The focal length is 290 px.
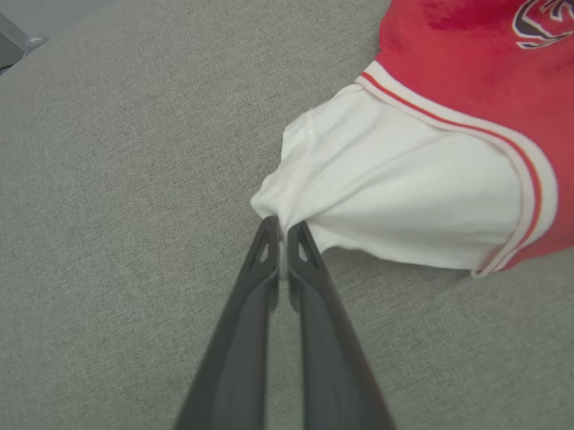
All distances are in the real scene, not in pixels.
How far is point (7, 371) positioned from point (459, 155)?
304 millimetres

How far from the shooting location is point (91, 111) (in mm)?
222

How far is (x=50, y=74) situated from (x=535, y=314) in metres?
0.408

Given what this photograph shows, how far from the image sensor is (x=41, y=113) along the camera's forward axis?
237mm

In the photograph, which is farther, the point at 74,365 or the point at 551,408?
the point at 74,365

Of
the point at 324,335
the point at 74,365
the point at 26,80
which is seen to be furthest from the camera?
the point at 26,80

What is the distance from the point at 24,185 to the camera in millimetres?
219

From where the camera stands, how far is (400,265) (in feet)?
0.532

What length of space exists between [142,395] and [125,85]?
0.731ft

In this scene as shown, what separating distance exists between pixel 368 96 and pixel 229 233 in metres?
0.114

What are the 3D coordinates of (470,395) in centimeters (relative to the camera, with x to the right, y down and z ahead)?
(9.3, 9.2, 15.1)

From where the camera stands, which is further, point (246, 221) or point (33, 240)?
point (33, 240)

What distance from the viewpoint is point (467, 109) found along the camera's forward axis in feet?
0.511

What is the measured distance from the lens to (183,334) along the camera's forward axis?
0.169 metres

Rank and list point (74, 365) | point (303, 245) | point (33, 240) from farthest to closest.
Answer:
point (33, 240) > point (74, 365) > point (303, 245)

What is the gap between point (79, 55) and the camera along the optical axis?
25.0 centimetres

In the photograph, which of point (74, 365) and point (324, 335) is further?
point (74, 365)

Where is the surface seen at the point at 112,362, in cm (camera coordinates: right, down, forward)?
(-10.7, 9.0, 17.3)

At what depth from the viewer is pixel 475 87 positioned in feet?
0.544

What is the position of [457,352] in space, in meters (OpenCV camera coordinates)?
(0.088, 0.070, 0.154)

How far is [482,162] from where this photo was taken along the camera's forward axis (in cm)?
12.5

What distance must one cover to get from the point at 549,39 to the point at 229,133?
0.209 metres

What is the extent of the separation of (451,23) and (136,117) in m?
0.225
